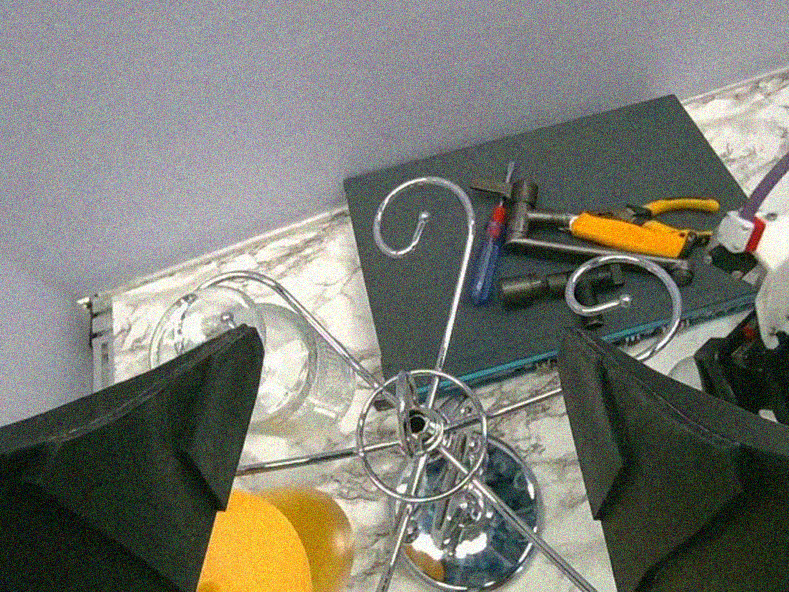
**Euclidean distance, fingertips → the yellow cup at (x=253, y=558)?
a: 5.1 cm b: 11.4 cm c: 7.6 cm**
b: 11.4 cm

